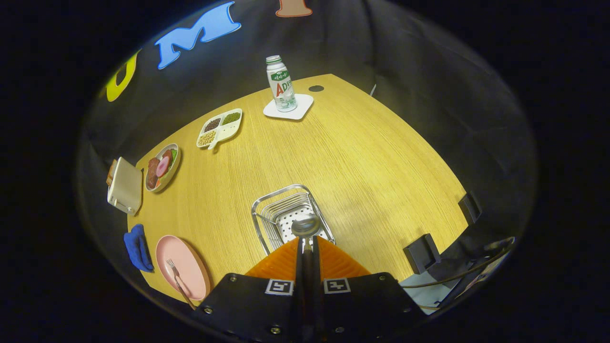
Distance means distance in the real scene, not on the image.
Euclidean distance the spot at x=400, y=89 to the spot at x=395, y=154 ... 48.2 cm
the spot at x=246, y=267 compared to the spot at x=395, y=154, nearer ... the spot at x=246, y=267
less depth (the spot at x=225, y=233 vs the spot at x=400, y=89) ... the spot at x=225, y=233
